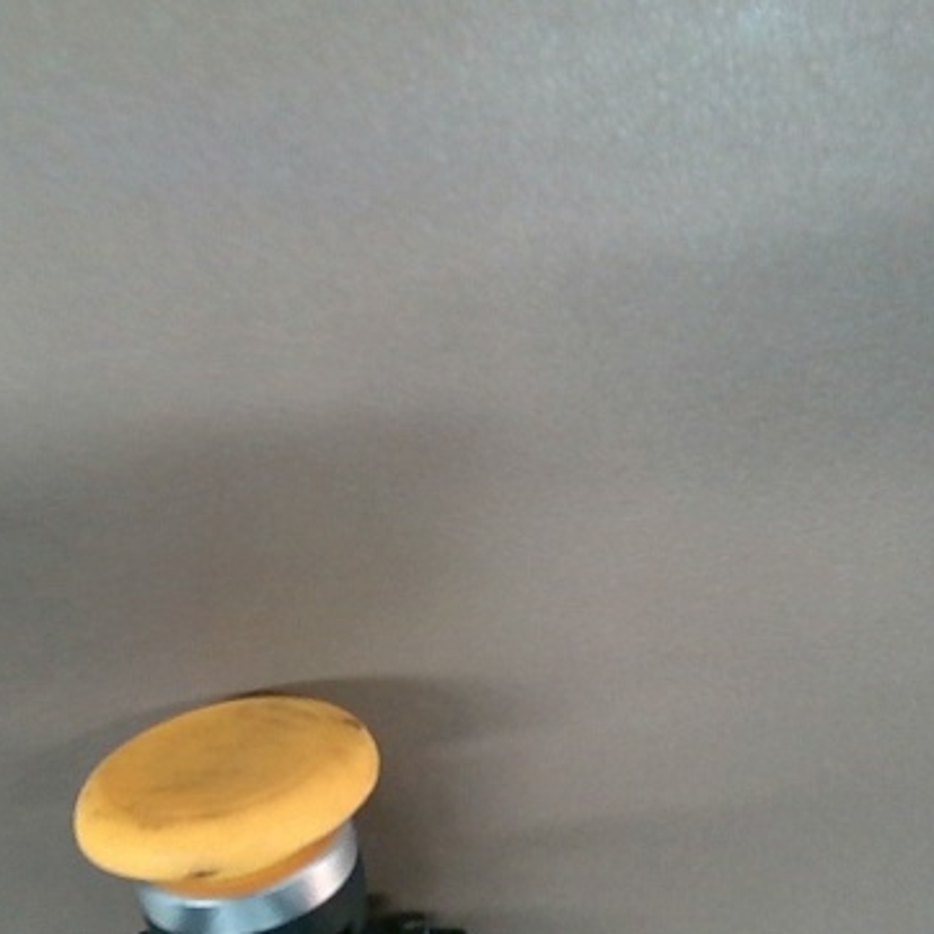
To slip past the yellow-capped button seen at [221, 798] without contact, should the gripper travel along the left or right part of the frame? right
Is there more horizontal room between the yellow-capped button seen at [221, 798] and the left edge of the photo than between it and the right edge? no
